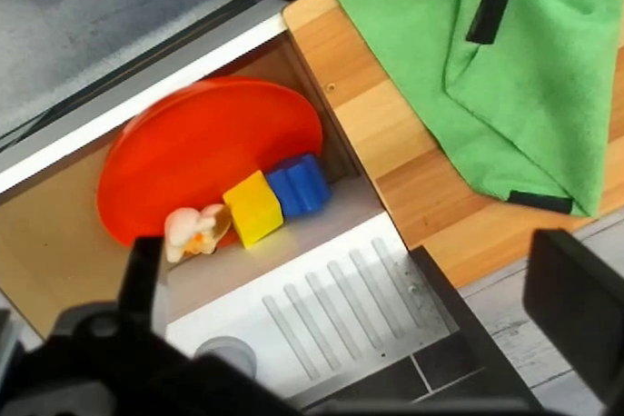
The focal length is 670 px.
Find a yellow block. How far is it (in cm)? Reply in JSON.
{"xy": [250, 209], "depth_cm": 54.9}
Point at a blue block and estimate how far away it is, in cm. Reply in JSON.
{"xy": [298, 184], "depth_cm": 52.9}
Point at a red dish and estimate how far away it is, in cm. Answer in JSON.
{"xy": [192, 145], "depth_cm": 51.9}
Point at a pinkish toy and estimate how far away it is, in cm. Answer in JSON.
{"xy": [186, 232], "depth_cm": 53.6}
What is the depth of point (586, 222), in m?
0.481
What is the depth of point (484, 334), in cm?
38.6
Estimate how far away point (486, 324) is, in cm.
45.9
